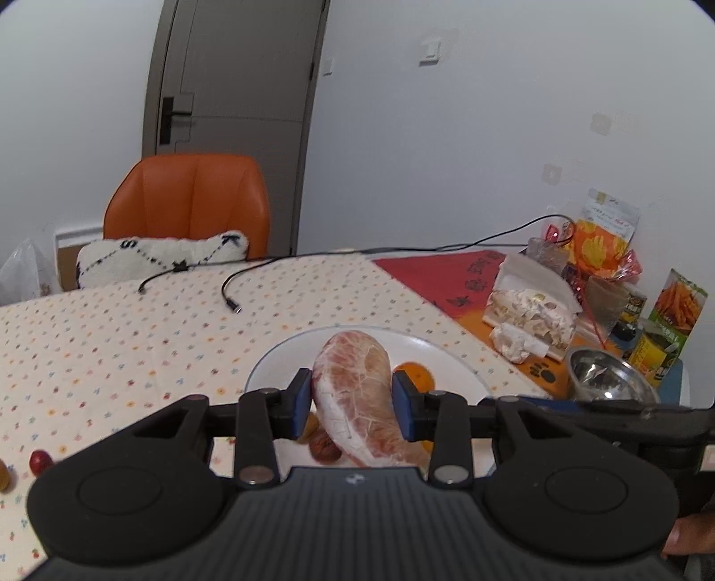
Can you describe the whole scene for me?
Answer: A black gripper is reaching over a table with a patterned, light-coloured cloth, holding a pale pink piece of peeled fruit above a white plate. Black cables run across the table, and snack packets, a metal bowl and other items are crowded at the right. Behind the table are an orange-brown chair, a grey door and a plain pale wall.
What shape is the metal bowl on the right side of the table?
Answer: It is round with an open top.
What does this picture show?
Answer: It shows a two-jawed gripper working at a dining table in a room with a chair and a closed door in the background.
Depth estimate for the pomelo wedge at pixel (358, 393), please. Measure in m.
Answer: 0.140 m
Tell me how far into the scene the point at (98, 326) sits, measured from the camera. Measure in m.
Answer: 0.321 m
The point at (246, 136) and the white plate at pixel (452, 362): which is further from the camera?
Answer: The point at (246, 136)
